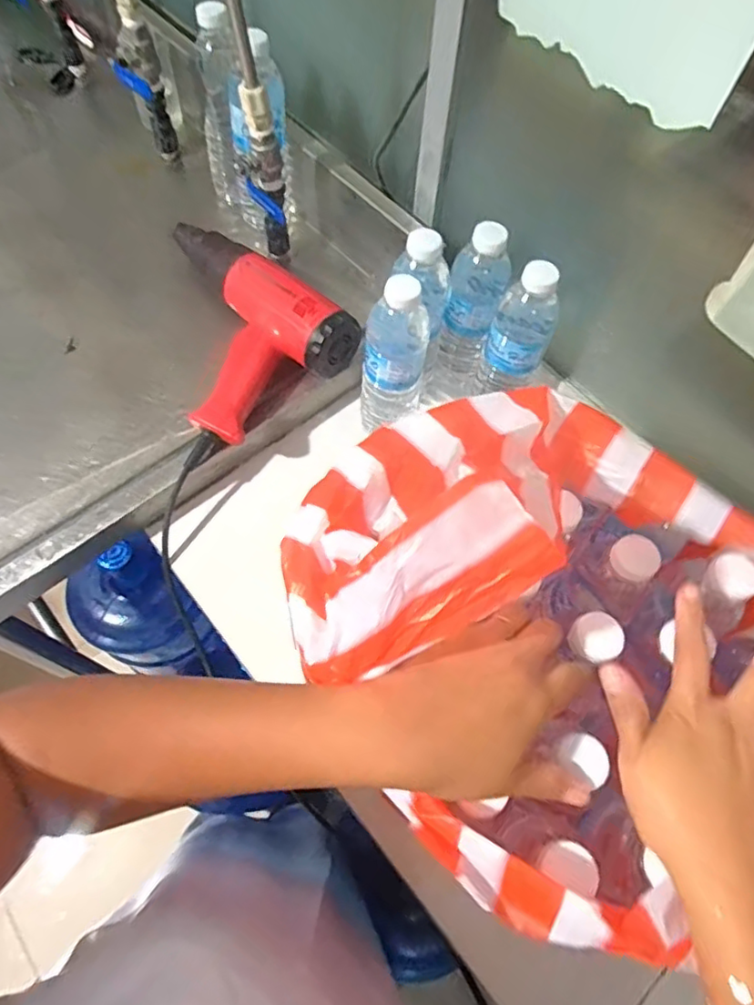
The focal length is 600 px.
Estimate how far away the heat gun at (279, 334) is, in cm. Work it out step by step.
Endpoints: (228, 238), (228, 444)
Real span ≈ 22.3 cm
Span in the image = 444 - 238 = 206 px
Depth = focal length · real span / span in the image = 600 · 22.3 / 206 = 65.0 cm
